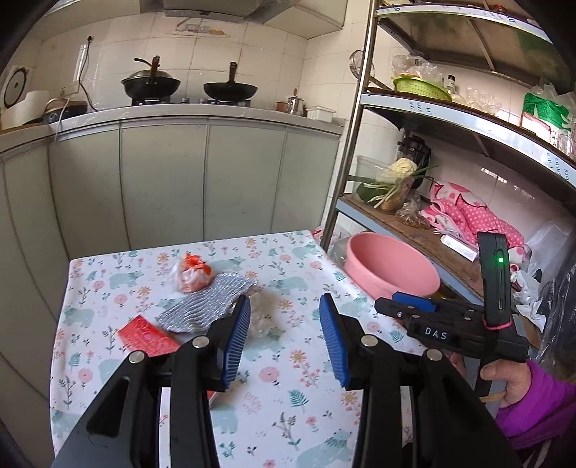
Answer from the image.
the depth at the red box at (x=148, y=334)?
approximately 8.0 in
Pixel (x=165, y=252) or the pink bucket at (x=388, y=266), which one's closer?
pixel (x=165, y=252)
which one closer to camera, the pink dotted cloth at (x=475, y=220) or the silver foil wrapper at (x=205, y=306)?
the silver foil wrapper
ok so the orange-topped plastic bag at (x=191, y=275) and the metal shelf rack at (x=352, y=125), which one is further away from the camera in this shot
the metal shelf rack
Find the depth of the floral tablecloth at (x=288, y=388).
approximately 8.2 in
